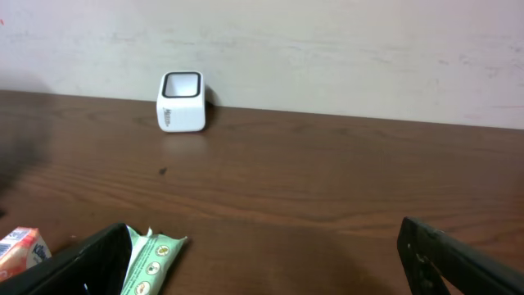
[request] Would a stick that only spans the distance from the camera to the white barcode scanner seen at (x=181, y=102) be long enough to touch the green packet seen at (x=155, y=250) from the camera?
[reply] yes
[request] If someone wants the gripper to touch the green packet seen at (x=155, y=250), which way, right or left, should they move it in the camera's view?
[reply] left
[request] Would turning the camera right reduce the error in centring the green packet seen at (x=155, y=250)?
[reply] no
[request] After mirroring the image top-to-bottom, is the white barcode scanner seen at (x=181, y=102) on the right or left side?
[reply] left
